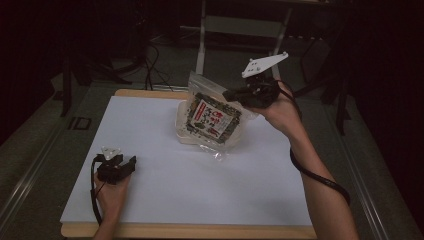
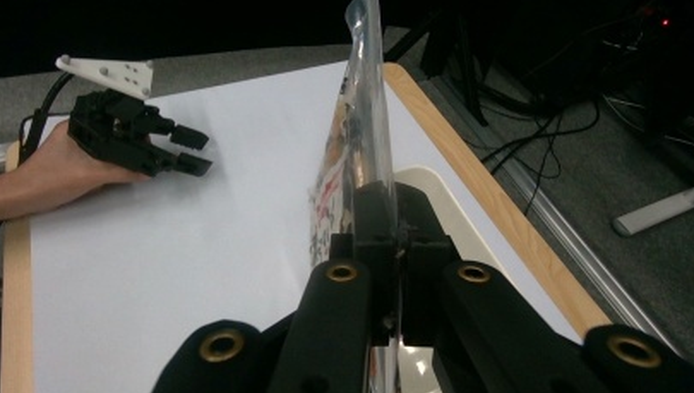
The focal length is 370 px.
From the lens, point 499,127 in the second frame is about 1.53 metres away.
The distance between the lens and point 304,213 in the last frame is 0.45 metres.
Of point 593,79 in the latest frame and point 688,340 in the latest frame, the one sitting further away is point 593,79 in the latest frame.
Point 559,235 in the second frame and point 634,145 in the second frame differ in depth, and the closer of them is point 559,235 in the second frame.
